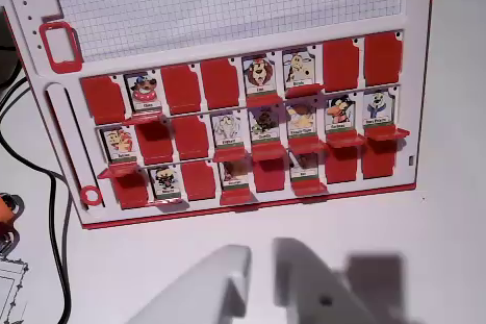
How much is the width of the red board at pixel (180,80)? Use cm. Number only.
2.6
